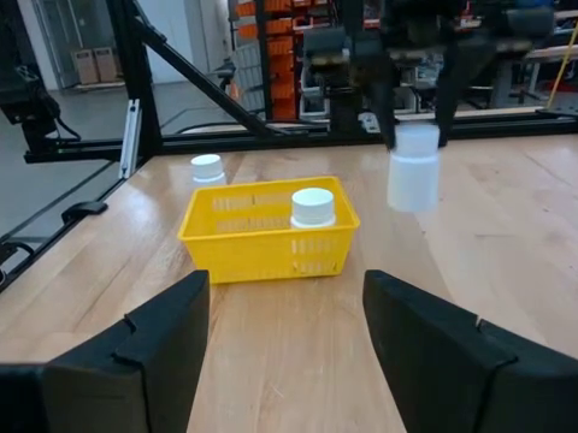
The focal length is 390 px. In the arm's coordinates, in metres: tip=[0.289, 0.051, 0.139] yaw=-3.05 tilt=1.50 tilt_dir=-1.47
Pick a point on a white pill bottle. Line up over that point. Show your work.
White pill bottle: at (414, 170)
Where the gripper would land: below the picture
Offset right in the picture ~ 0.120 m
Offset up in the picture ~ 0.218 m
Picture right, in the arm's axes = (cos(yaw), sin(yaw)) = (cos(-3.05), sin(-3.05)) = (-0.996, -0.091)
Picture up, in the arm's axes = (-sin(yaw), cos(yaw)) = (0.091, -0.996)
Move = offset right * picture right + offset up * picture up = 0.120 * (-0.996, -0.091) + 0.218 * (0.091, -0.996) = (-0.100, -0.228) m
Target = tip + move = (0.289, 0.051) + (-0.100, -0.228) = (0.189, -0.177) m
Distance to move = sqrt((-0.100)**2 + (-0.228)**2) = 0.249 m
Lined up to begin with (within 0.02 m)? 0.249 >= 0.02, so no
